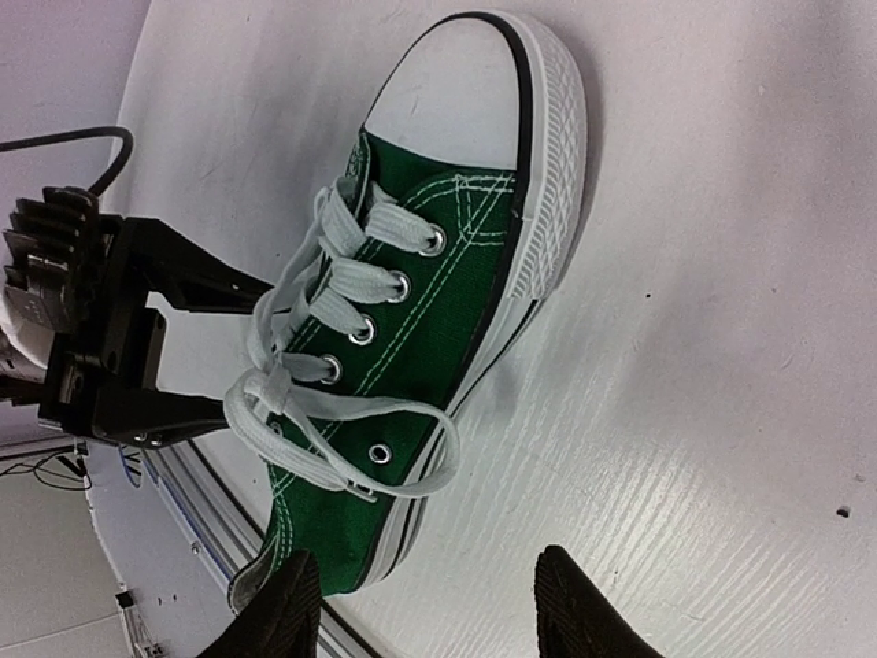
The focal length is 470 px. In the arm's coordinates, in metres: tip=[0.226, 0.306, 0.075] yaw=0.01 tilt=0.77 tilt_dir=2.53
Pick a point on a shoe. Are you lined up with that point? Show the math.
Shoe: pixel (433, 252)
Where the gripper would land if lowered straight down: (573, 466)
Gap right in the image ≈ -0.026 m
Gap up in the image ≈ 0.071 m
Image right, in the arm's axes = (cos(yaw), sin(yaw)) = (cos(0.01), sin(0.01)) = (1.000, 0.010)
Image up, in the arm's axes = (-sin(yaw), cos(yaw)) = (-0.010, 1.000)
Move = gap right × image right + gap up × image up = -0.026 × (1.000, 0.010) + 0.071 × (-0.010, 1.000) = (-0.027, 0.071) m
Goal = tip + move = (0.226, 0.306) + (-0.027, 0.071) = (0.199, 0.377) m
Distance to move = √((-0.027)² + 0.071²) = 0.076 m
Lined up (within 0.02 m)? 0.076 ≥ 0.02, so no
